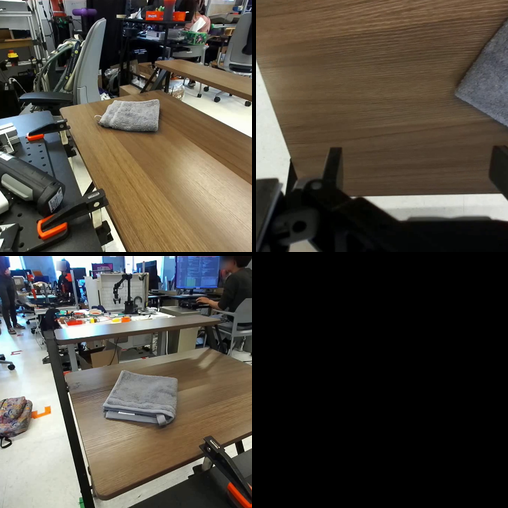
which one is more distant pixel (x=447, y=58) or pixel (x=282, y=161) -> pixel (x=282, y=161)
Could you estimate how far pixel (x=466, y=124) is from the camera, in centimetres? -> ~50.4 cm
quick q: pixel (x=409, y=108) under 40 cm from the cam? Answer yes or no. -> no
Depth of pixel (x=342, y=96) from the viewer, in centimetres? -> ~50.9 cm
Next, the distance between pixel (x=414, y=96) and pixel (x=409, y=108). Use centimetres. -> ~2.6 cm
